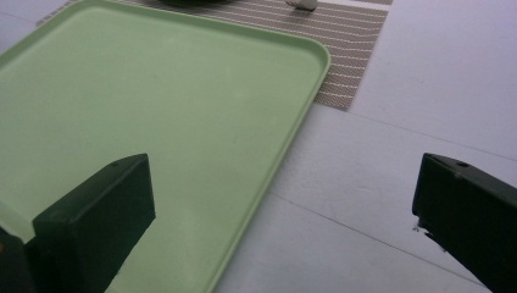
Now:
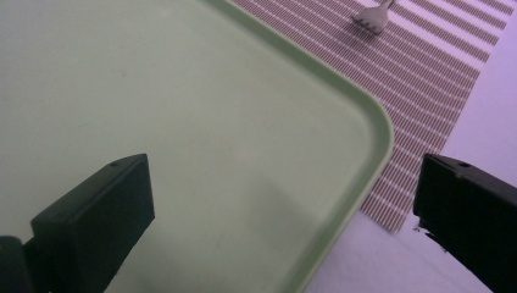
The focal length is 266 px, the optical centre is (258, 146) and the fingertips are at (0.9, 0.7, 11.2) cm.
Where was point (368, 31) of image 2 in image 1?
[305, 11]
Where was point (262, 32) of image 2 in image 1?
[235, 29]
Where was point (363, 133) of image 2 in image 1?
[313, 64]
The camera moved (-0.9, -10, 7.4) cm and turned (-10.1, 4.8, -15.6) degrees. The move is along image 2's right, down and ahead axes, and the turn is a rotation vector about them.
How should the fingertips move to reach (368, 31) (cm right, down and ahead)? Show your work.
Match in image 1: (305, 11)
Lens distortion: small
With the camera's turn undone = (305, 11) rotated by (10.1, -4.8, 15.6) degrees = (331, -34)
Shift in y = -34 - 31 = -65 px
Pixels from centre = -34 - 146 = -180 px
Depth = (focal length * move down - pixels from centre * move ahead) / shift = (266 * (-10) - (-180) * 7.4) / (-65) = (-2660 - (-1332)) / (-65) = -1328 / (-65) = 20.4 cm
Right of the camera = (x - centre x) * depth / focal length = (368 - 258) * 20.4 / 266 = 8.4 cm
Down from the camera = (y - centre y) * depth / focal length = (31 - 146) * 20.4 / 266 = -8.8 cm
From the fingertips = (right, down, depth) - fingertips = (8.4, -8.8, 20.4) - (0.9, 0.7, 11.2) = (7.5, -9.5, 9.2) cm
If I closed now, would that point be between the fingertips? no
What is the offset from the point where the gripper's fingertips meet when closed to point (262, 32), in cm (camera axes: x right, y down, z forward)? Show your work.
Match in image 1: (235, 29)
Lens distortion: small
With the camera's turn undone = (235, 29) rotated by (10.1, -4.8, 15.6) degrees = (252, -38)
Shift in y = -38 - 32 = -70 px
Pixels from centre = -38 - 146 = -184 px
Depth = (focal length * move down - pixels from centre * move ahead) / shift = (266 * (-10) - (-184) * 7.4) / (-70) = (-2660 - (-1361.6)) / (-70) = -1298.4 / (-70) = 18.5 cm
Right of the camera = (x - centre x) * depth / focal length = (262 - 258) * 18.5 / 266 = 0.3 cm
Down from the camera = (y - centre y) * depth / focal length = (32 - 146) * 18.5 / 266 = -7.9 cm
From the fingertips = (right, down, depth) - fingertips = (0.3, -7.9, 18.5) - (0.9, 0.7, 11.2) = (-0.6, -8.6, 7.3) cm
If I closed now, would that point be between the fingertips? no
